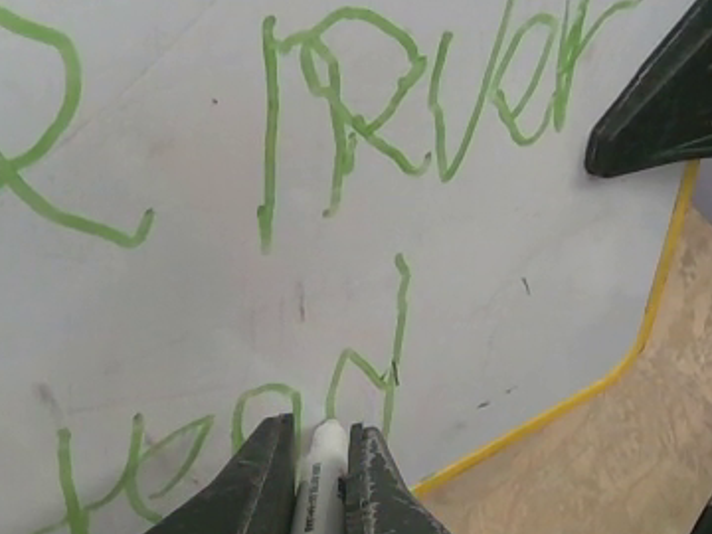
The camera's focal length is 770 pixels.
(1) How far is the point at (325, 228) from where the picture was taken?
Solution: 16.0 centimeters
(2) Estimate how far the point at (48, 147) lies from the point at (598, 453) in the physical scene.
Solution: 41.4 centimeters
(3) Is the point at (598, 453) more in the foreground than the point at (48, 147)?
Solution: no
